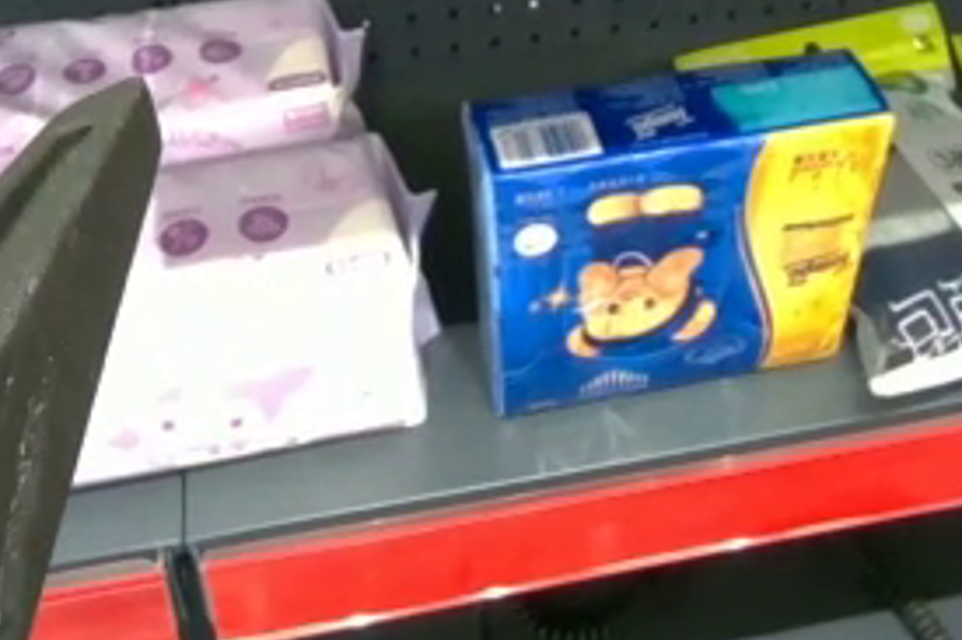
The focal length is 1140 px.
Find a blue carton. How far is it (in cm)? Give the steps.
Pixel: (669, 236)
Endpoints: (482, 260), (870, 202)
Apparent size = sqrt((870 - 482)^2 + (260 - 202)^2) = 392 px
Real size ≈ 16.0 cm
Depth = focal length * real size / apparent size = 1140 * 16.0 / 392 = 46.5 cm
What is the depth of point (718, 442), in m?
0.497
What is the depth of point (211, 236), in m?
0.458
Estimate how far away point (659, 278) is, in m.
0.466
